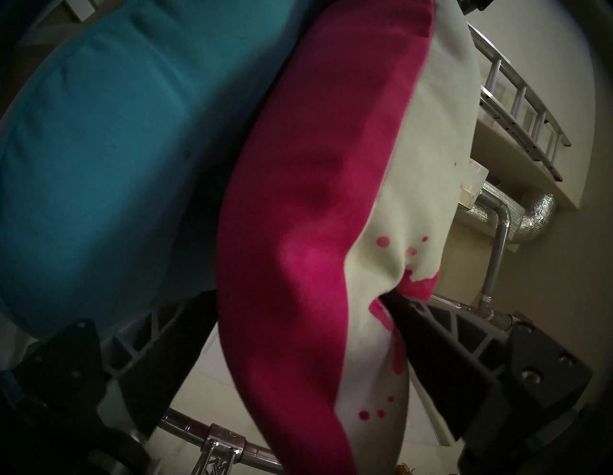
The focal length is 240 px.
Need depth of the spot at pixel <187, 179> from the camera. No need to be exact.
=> I'd estimate 12 cm.
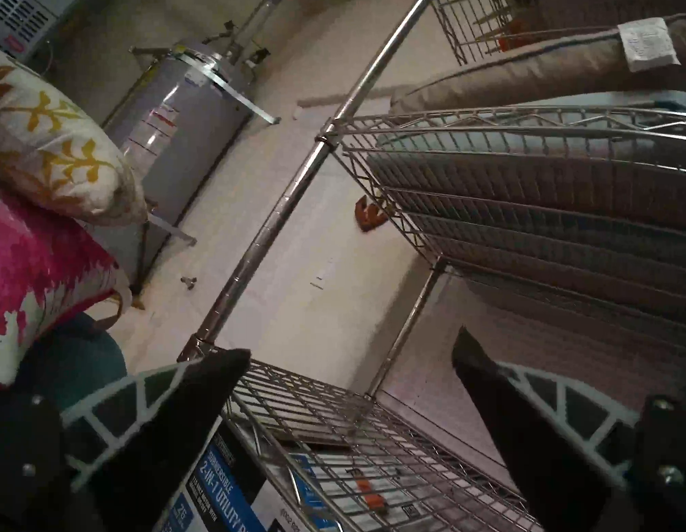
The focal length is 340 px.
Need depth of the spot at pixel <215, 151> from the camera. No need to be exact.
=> I'd estimate 204 cm.
